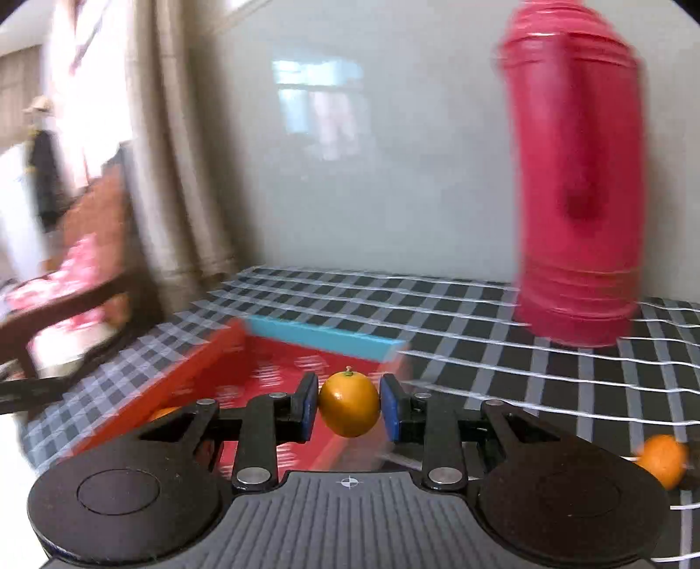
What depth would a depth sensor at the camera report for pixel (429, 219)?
Roughly 45.1 centimetres from the viewpoint.
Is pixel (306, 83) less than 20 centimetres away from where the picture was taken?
No
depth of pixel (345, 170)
About 49.1 centimetres.
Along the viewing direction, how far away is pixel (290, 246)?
Looks like 63.0 centimetres.
